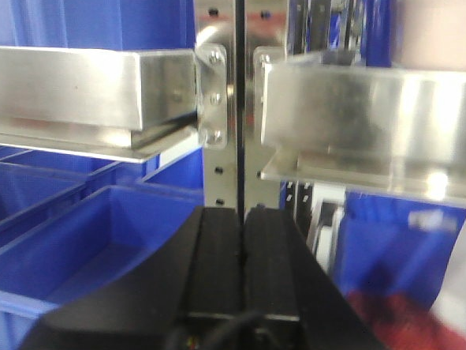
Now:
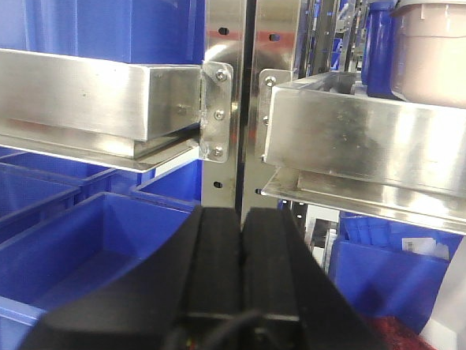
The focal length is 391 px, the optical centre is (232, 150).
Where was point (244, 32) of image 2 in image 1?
[234, 13]
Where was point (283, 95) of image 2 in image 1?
[276, 74]
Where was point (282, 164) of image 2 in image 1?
[281, 145]
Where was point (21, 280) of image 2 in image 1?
[33, 277]
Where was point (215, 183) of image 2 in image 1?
[216, 170]
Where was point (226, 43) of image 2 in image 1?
[217, 24]
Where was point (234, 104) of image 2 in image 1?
[230, 87]
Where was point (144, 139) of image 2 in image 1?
[140, 128]
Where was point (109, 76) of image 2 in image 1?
[100, 66]
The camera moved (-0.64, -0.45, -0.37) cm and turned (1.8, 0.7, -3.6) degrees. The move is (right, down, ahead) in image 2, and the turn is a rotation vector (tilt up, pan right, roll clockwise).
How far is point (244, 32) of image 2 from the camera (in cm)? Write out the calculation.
Match in image 1: (234, 13)
Lens distortion: small
Without the rotation = (234, 13) rotated by (-1.8, -0.7, 3.6) degrees = (237, 27)
Shift in x = 237 - 244 = -7 px, too small to triangulate
Depth ~ 44.7 cm
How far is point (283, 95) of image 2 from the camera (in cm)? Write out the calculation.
Match in image 1: (276, 74)
Lens distortion: small
Without the rotation = (276, 74) rotated by (-1.8, -0.7, 3.6) degrees = (275, 89)
Shift in x = 275 - 283 = -8 px, too small to triangulate
Depth ~ 33.0 cm
